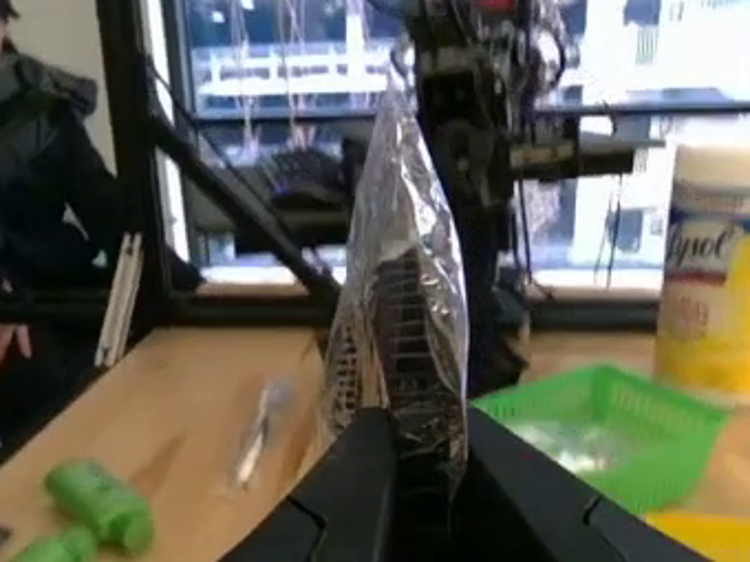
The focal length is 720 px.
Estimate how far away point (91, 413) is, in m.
0.62
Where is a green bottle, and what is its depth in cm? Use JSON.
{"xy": [93, 496], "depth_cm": 45.1}
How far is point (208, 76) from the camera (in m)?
3.51
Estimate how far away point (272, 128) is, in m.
3.54
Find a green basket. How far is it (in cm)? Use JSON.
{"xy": [618, 411], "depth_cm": 53.4}
